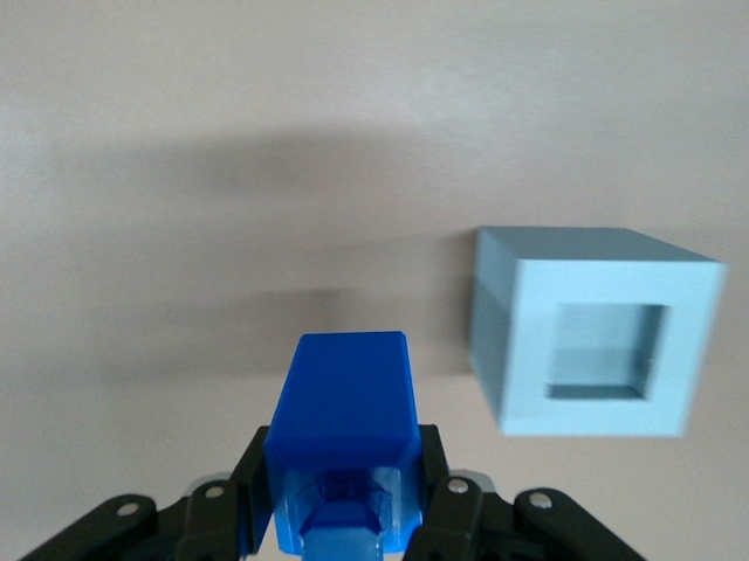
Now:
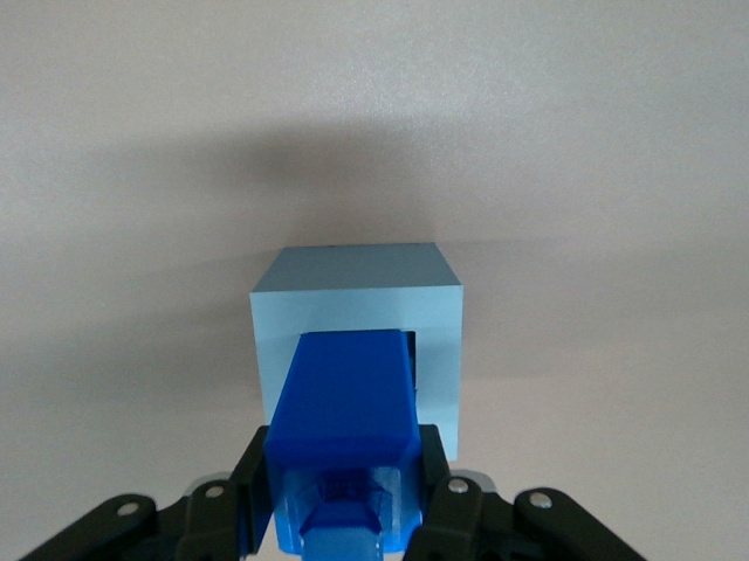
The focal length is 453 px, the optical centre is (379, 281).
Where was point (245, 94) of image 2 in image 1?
[467, 74]
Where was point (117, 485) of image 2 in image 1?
hidden
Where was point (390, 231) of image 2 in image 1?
[583, 216]
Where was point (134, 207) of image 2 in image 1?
[341, 179]
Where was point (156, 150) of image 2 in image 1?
[372, 124]
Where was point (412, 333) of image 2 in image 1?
[656, 308]
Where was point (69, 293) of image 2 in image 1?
[262, 262]
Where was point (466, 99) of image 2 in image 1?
[675, 91]
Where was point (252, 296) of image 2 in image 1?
[518, 264]
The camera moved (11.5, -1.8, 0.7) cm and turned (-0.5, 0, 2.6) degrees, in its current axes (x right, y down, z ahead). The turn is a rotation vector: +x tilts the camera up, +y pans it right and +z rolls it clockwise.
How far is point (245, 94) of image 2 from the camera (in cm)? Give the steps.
In image 1: (467, 74)
Lens distortion: small
With the camera's turn undone = (467, 74) rotated by (0.5, 0, -2.6) degrees = (458, 65)
Parallax in x = 458 - 245 = 213 px
Pixels from centre = 458 - 379 = 79 px
Depth = (focal length * move right - pixels from centre * move ahead) / parallax = (453 * 11.5 - 79 * 0.7) / 213 = (5209.5 - 55.3) / 213 = 5154.2 / 213 = 24.2 cm
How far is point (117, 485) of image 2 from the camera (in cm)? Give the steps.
In image 1: hidden, so can't triangulate
Depth by eye ~ 31.4 cm
